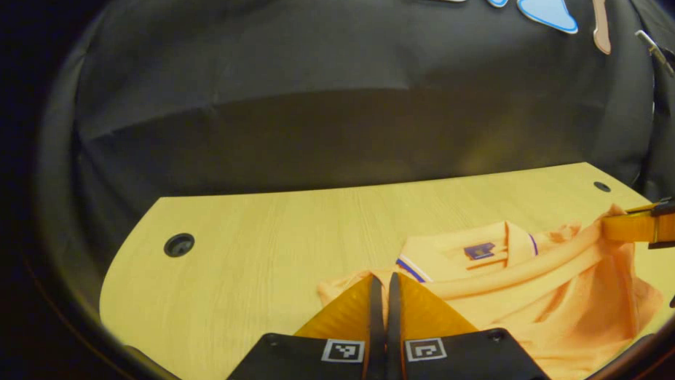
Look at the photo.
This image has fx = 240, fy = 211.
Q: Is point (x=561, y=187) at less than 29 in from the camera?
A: Yes.
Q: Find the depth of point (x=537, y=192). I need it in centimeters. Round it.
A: 32 cm.
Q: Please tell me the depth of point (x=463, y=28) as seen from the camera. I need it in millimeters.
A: 245 mm.
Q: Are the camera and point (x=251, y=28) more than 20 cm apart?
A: Yes.
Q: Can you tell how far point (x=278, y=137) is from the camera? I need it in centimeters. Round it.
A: 36 cm.
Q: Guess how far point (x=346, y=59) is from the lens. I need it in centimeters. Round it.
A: 29 cm.
